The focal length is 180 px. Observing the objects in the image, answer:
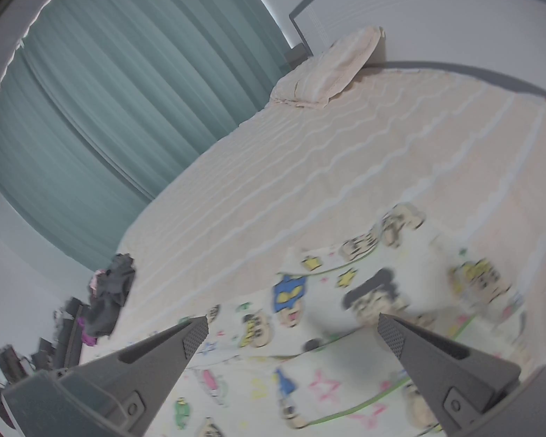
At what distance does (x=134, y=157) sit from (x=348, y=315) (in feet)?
6.00

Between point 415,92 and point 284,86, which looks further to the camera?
point 284,86

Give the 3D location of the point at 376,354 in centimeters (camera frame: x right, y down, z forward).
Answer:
(6.9, 9.2, 9.1)

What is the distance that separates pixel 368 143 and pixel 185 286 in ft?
1.43

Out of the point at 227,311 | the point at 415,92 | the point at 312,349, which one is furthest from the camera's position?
the point at 415,92

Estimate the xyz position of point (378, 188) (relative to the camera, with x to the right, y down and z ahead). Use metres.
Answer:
(0.140, -0.041, 0.215)

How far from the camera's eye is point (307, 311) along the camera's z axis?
14.5cm

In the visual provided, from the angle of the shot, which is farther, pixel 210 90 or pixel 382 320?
pixel 210 90

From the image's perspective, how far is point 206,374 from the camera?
0.530ft

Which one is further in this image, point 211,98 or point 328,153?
point 211,98

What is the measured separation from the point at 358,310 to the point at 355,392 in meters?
0.06

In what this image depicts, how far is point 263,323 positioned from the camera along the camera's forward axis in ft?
0.54

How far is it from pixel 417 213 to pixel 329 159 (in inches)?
8.87

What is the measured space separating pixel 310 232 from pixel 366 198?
0.09 metres

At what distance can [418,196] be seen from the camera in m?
0.17

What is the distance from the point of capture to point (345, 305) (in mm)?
123

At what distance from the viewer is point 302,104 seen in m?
0.63

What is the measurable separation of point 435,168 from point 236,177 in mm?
462

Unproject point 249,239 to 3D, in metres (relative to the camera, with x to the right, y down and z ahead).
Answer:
(-0.039, 0.034, 0.302)

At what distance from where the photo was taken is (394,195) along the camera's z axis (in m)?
0.19

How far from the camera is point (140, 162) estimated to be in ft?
4.43

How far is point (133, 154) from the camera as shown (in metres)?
1.29

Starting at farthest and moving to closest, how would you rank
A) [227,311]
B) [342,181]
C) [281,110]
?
[281,110] → [342,181] → [227,311]
